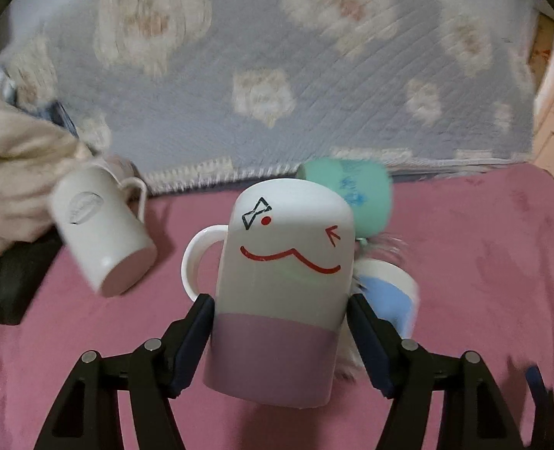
Pixel 213,346 appears at a camera distance of 3.8 inches.
The estimated distance from pixel 295,381 to pixel 279,245 is 2.3 inches.
Of pixel 340,255 and pixel 133,87, the shallower in depth is pixel 340,255.
